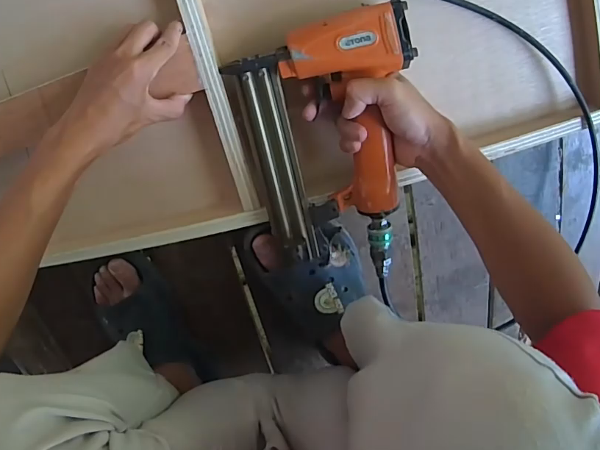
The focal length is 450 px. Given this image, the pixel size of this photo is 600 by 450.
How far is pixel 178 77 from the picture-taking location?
0.40m

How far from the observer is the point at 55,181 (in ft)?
1.05

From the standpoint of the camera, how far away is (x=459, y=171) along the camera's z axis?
372 millimetres

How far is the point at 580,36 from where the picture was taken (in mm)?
420

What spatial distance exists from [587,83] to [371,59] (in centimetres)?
29.8

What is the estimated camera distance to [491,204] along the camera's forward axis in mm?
356

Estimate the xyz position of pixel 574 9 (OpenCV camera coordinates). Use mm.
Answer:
(327, -224, 407)

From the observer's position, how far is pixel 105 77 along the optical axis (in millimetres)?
335

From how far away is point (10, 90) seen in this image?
1.335ft

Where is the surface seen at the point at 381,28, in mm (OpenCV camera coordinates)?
(72, -162, 352)

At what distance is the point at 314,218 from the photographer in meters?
0.46

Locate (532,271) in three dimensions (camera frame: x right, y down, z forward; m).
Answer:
(0.189, 0.045, 0.334)

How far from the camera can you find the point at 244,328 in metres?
0.59
